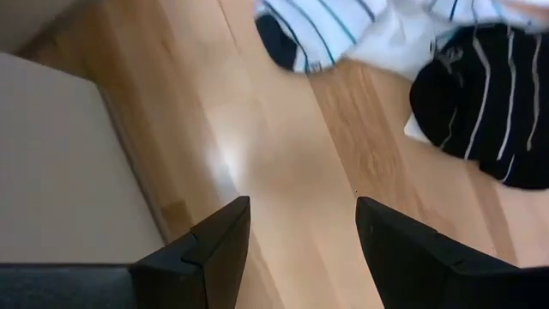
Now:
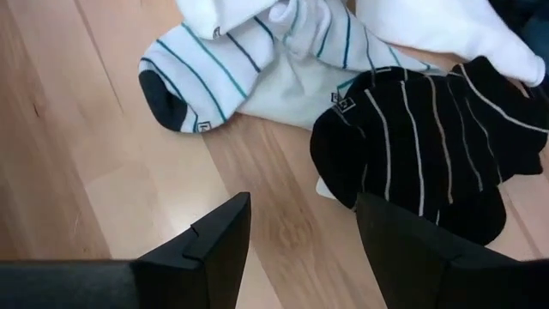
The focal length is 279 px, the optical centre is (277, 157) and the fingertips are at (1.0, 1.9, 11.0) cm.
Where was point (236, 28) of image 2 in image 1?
out of view
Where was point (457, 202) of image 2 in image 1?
[535, 150]
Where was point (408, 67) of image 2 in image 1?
[511, 23]
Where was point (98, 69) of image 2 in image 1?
[217, 12]
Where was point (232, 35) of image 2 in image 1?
out of view
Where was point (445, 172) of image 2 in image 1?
[531, 122]
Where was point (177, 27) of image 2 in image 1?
out of view
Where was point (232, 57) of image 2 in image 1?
[345, 3]
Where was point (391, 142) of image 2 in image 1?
[489, 89]
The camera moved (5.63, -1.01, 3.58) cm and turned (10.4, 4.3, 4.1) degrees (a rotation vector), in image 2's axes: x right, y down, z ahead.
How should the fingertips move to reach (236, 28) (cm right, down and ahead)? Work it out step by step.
In image 1: out of view, so can't triangulate
Depth by eye ≈ 18.0 cm
Right of the camera = (x - centre x) * depth / focal length = (236 - 277) * 18.0 / 279 = -2.6 cm
Down from the camera = (y - centre y) * depth / focal length = (28 - 157) * 18.0 / 279 = -8.3 cm
From the fingertips = (right, down, depth) - fingertips = (-2.6, -8.3, 18.0) - (1.0, 1.9, 11.0) = (-3.6, -10.2, 7.0) cm
Between the fingers? no
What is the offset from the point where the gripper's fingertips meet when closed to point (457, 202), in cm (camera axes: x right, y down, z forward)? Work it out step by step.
In image 1: (535, 150)
Lens distortion: small
With the camera's turn undone = (535, 150) rotated by (-10.4, -4.3, -4.1) degrees = (501, 183)
Disparity in x = 501 - 457 = 44 px
Pixels from centre = 501 - 277 = 224 px
Depth = (focal length * move right - pixels from centre * move ahead) / disparity = (279 * 5.63 - 224 * 3.58) / 44 = (1570.77 - 801.92) / 44 = 768.85 / 44 = 17.5 cm
Right of the camera ≈ 11.5 cm
Down from the camera ≈ 2.9 cm
From the fingertips = (right, down, depth) - fingertips = (11.5, 2.9, 17.5) - (1.0, 1.9, 11.0) = (10.5, 1.0, 6.5) cm
Between the fingers? no
